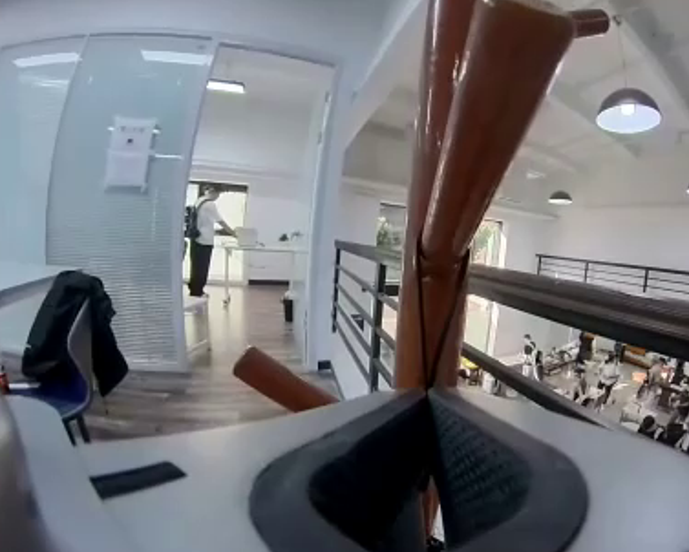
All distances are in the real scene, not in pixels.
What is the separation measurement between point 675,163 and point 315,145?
19.165ft

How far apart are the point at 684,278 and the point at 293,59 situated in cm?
612.9

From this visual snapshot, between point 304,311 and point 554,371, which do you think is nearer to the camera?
point 304,311

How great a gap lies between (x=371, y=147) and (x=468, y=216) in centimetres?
513.8

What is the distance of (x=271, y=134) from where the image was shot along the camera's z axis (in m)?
3.989

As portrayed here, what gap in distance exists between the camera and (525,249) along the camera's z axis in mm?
5160

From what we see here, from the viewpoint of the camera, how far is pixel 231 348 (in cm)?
260.2

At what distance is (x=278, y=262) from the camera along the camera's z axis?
15.050 feet

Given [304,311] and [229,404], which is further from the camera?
[304,311]

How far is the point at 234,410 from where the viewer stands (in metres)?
1.712

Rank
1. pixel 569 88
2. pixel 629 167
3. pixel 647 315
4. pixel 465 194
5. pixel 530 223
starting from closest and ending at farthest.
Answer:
pixel 465 194
pixel 647 315
pixel 569 88
pixel 629 167
pixel 530 223

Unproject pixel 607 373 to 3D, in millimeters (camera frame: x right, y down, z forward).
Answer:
(4176, 1786, 3113)

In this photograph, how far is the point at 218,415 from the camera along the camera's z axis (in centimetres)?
165.0

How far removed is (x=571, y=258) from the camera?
439.3cm

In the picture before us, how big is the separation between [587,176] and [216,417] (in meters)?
6.646

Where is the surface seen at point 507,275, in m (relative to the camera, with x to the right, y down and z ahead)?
(0.348, 0.002, 0.526)

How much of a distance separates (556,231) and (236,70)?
661.6cm

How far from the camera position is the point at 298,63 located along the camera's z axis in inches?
73.68

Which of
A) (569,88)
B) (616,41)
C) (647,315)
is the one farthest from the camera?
(569,88)

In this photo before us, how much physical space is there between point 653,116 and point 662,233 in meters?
3.650

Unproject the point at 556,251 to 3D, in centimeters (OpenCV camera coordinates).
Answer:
(462.3, -49.4, 487.9)

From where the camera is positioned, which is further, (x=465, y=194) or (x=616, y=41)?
(x=616, y=41)

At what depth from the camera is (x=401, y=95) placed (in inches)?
138.55
